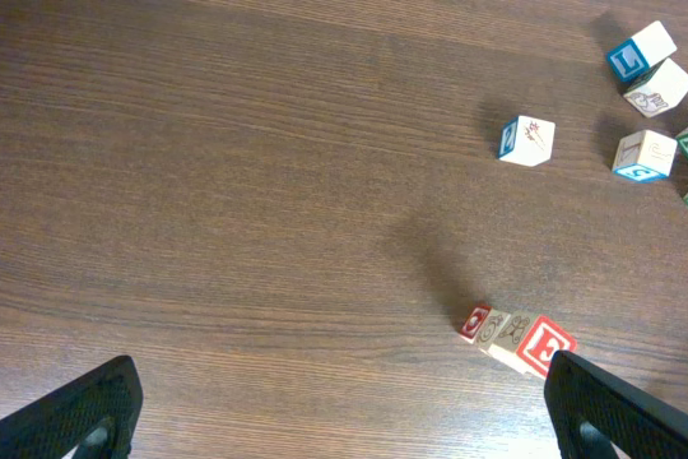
<question>Would the red-faced block at 468,332 mostly fit inside a crop of the image's left half?</question>
<answer>no</answer>
<question>If the image were rotated 90 degrees clockwise, would the numbered block at 649,46 be above or below the red-faced block at 468,332?</question>
<answer>below</answer>
<question>Measuring distance in pixels from the image's bottom edge, which of the numbered block at 649,46 or the red-faced block at 468,332 is farther?</question>
<answer>the numbered block</answer>
<question>If rows were numbered upward starting from the bottom edge, which of the red-faced block at 468,332 or the numbered block at 649,46 would be in a lower-numbered row?</question>
<answer>the red-faced block</answer>
